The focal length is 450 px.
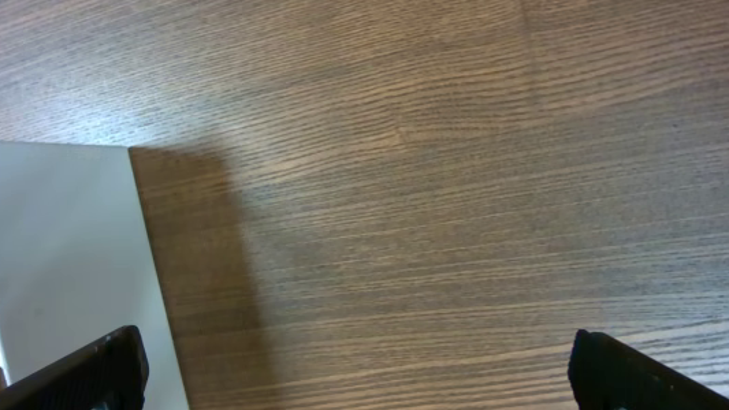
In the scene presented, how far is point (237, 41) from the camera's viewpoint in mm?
255

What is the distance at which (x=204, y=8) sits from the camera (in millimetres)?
257

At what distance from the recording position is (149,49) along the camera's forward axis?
0.27m

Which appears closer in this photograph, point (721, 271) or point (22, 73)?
point (721, 271)

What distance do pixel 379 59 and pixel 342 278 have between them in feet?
0.41

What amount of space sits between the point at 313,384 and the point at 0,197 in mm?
183

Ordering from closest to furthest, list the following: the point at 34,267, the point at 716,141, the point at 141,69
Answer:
the point at 34,267 → the point at 716,141 → the point at 141,69

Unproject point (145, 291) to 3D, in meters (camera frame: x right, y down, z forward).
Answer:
(-0.129, 0.051, 0.264)

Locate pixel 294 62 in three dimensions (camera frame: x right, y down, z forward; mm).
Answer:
(-40, -82, 250)

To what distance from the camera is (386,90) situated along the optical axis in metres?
0.24

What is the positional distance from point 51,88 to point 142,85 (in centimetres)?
6.6

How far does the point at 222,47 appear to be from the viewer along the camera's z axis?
0.26 m

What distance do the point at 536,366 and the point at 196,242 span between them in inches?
8.20

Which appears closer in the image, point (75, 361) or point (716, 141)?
point (75, 361)

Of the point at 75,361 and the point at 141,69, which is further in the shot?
the point at 141,69

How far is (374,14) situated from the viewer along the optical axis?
24.0cm

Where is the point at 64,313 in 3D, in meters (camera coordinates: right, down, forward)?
(-0.137, 0.050, 0.205)

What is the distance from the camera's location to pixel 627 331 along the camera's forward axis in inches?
9.13

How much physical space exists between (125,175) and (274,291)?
0.11m

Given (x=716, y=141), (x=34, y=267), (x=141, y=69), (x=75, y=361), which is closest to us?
(x=75, y=361)

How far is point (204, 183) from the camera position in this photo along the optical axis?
0.875 ft

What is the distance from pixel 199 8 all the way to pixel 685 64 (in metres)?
0.27

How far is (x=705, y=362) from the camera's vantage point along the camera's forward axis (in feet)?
0.74
